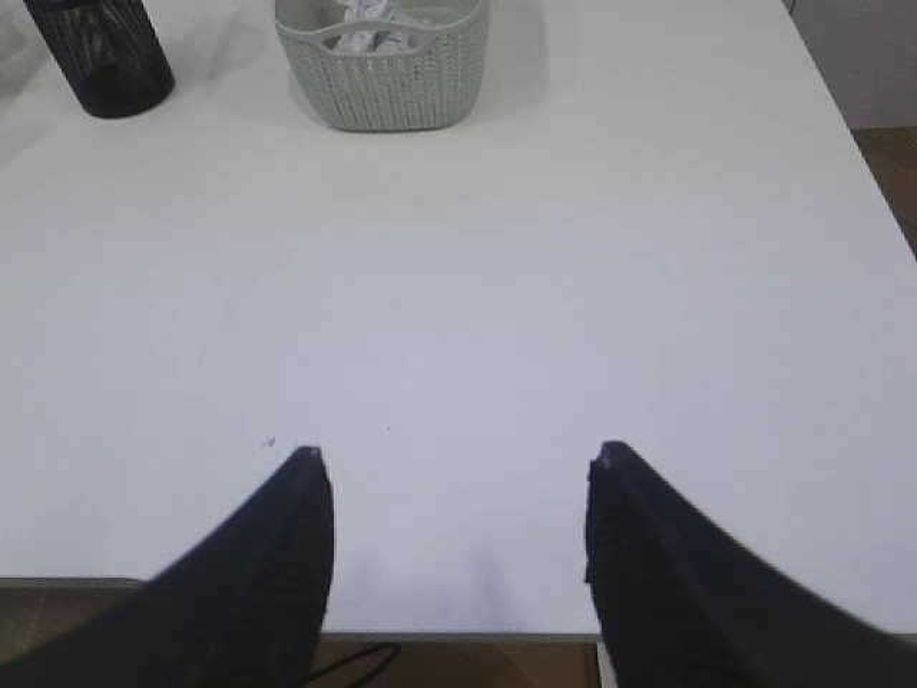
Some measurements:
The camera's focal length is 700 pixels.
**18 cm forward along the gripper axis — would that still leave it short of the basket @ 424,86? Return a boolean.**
True

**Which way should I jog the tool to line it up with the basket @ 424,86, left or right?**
Left.

